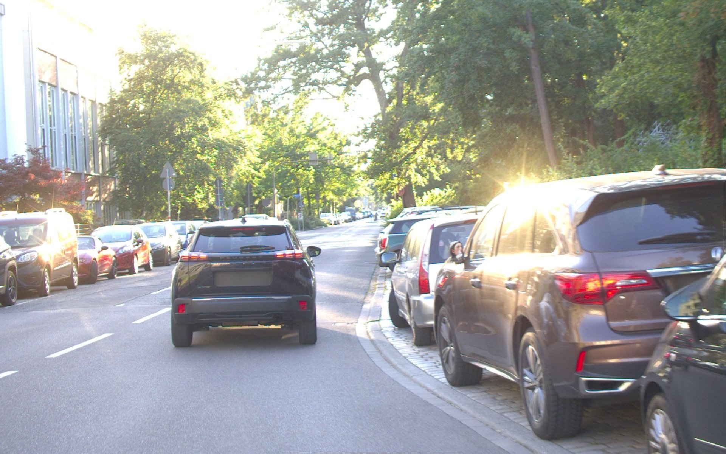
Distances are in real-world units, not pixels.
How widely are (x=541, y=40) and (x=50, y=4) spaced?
43.0m

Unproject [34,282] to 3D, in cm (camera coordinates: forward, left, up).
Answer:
(2773, 699, -128)

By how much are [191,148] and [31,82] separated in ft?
40.2

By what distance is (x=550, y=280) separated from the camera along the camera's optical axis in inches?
319

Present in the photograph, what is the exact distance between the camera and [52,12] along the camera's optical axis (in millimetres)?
67601

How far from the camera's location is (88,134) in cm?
7434

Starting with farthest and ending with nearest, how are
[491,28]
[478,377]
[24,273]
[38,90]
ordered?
[38,90]
[491,28]
[24,273]
[478,377]

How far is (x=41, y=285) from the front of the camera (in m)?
28.1

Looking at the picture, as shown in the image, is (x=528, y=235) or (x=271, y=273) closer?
(x=528, y=235)

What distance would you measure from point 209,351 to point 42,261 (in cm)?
1349

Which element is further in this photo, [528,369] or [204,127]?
[204,127]

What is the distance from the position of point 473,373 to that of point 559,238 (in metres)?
2.84

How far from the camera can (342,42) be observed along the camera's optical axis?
3009 inches

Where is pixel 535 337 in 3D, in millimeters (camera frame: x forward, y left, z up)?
(8872, -1200, -781)

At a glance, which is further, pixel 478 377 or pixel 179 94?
pixel 179 94

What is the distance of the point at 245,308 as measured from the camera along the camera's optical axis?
14.7 m

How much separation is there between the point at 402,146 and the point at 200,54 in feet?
43.4

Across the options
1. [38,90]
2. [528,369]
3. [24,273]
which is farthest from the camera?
[38,90]

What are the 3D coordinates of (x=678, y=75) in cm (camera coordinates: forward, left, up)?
(1720, -423, 193)

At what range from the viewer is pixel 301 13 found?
259 feet

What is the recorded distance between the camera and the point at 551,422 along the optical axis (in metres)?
8.50

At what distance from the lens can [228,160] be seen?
7723 cm

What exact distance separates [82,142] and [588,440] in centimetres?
6656
